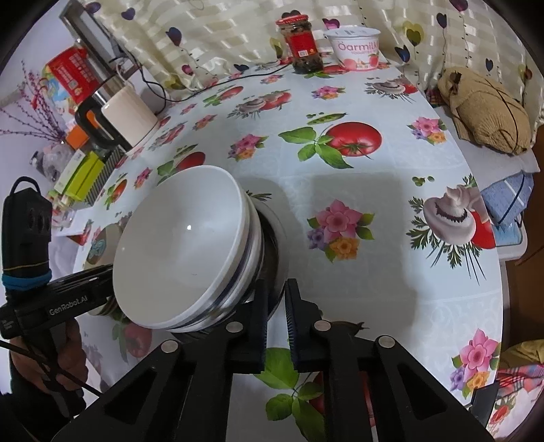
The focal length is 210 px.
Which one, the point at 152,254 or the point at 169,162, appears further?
the point at 169,162

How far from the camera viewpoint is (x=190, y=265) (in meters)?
0.16

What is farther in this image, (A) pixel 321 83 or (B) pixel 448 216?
(A) pixel 321 83

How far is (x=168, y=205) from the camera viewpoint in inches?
6.03

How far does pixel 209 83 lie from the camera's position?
507 millimetres

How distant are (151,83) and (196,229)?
0.62 metres

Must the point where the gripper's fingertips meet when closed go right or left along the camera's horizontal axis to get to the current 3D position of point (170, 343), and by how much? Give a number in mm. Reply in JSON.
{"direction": "left", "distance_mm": 40}

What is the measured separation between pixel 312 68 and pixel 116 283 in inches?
18.47

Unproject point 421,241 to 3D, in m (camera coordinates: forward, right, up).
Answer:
(0.139, 0.122, -0.008)

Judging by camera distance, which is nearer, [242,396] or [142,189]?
[242,396]

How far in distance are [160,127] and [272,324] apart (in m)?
0.58

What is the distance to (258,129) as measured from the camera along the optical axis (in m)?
0.28

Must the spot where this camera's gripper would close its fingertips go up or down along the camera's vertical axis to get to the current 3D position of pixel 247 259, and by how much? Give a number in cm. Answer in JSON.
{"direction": "up", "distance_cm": 2.2}

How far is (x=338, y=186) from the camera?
19.1 centimetres

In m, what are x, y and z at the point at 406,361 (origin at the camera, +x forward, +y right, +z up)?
(0.051, 0.047, -0.046)

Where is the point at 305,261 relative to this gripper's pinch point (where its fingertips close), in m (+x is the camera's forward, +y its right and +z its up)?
(0.040, 0.027, 0.012)

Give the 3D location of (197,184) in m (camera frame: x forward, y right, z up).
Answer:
(0.149, -0.057, 0.036)

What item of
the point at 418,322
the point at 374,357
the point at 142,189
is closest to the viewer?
the point at 374,357

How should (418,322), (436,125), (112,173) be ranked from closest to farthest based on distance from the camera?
1. (418,322)
2. (436,125)
3. (112,173)

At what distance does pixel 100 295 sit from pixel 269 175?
20.2 cm

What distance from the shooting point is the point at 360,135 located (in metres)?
0.21

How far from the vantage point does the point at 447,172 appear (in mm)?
151

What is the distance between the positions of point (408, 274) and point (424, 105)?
246 mm

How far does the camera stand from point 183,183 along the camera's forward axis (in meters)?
0.15

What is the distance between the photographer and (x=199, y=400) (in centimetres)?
4.2

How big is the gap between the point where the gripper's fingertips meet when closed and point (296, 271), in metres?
0.04

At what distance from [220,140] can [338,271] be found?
0.27 m
